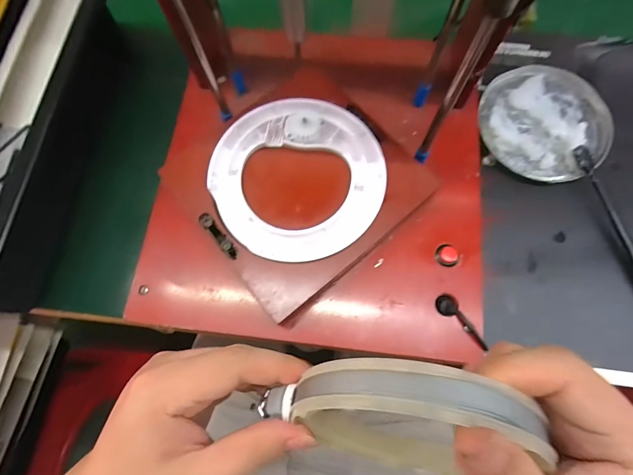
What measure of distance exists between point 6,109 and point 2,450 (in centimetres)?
41.2

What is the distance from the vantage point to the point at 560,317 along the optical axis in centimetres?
30.9

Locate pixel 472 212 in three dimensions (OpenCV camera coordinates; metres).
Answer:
(0.131, -0.021, 0.287)

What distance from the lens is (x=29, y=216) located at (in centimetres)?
28.3

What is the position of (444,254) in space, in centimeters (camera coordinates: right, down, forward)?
(10.2, 1.4, 27.3)

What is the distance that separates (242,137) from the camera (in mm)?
275

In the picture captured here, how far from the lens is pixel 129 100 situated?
390mm

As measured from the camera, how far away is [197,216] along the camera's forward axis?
0.264m

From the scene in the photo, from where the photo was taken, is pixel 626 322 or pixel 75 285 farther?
pixel 75 285

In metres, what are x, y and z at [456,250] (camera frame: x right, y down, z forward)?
(0.113, 0.011, 0.277)

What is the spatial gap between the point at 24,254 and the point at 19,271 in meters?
0.014

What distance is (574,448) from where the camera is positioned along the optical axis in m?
0.149

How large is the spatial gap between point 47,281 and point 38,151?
0.123 meters

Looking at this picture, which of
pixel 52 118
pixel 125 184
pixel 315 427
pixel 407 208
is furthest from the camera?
pixel 125 184

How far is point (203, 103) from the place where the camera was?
30.9cm

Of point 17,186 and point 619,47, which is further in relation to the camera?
point 619,47

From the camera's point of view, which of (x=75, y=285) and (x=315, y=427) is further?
(x=75, y=285)

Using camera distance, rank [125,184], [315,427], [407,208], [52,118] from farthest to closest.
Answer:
[125,184] > [52,118] > [407,208] > [315,427]

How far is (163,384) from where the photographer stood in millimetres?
173

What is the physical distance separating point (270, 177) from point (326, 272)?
8.7 cm

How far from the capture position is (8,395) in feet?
1.352

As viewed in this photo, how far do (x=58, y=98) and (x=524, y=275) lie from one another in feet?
1.461

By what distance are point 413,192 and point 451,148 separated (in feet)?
0.250
